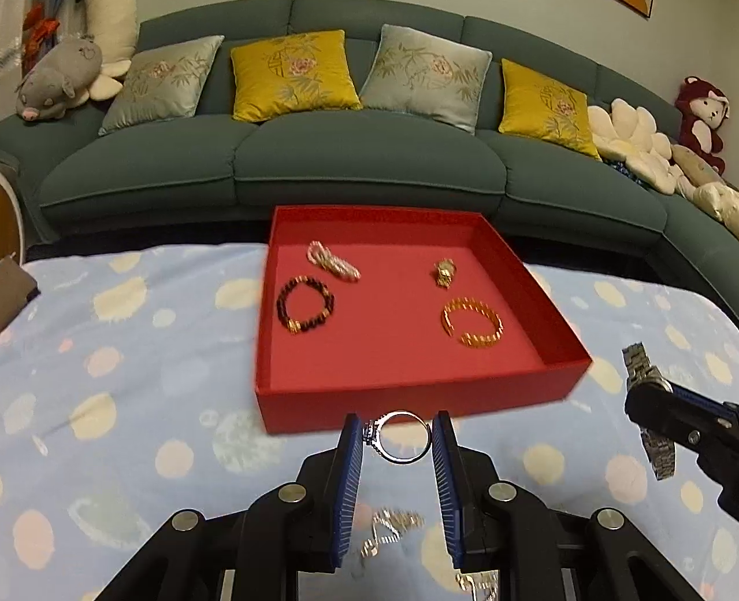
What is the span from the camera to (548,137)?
1.095m

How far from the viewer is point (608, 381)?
282 millimetres

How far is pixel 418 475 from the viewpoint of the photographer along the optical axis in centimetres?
20.7

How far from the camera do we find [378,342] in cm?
29.8

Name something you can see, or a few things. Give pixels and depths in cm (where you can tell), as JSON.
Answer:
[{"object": "green sofa", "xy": [363, 150], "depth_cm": 83.9}, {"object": "dark bead bracelet", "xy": [305, 305]}, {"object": "gold bangle", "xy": [472, 323]}, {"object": "small gold watch", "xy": [445, 271], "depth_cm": 36.8}, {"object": "pearl strand", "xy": [334, 260]}, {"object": "red tray", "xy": [415, 396], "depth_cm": 21.3}]

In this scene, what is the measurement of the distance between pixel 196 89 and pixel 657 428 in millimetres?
1388

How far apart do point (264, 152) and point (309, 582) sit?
873 millimetres

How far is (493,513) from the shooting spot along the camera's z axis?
0.221 ft

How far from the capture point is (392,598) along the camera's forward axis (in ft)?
0.474

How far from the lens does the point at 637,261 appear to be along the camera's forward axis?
115.3 cm

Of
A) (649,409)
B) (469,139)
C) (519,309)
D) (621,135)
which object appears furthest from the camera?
(621,135)

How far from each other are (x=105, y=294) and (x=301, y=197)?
2.020 ft

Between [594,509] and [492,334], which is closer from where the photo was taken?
[594,509]

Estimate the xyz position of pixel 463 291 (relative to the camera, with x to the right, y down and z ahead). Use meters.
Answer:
(0.098, -0.011, 0.367)

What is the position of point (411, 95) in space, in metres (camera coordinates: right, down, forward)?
(0.126, -0.703, 1.078)

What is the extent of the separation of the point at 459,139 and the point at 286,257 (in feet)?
2.561

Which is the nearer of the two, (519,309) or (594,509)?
(594,509)

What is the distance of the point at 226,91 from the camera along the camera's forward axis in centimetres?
106.9
